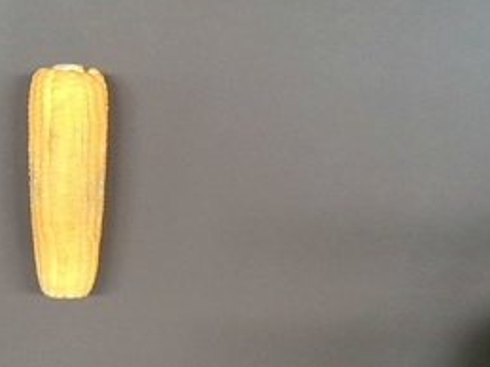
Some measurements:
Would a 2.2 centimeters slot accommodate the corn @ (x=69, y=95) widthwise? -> No
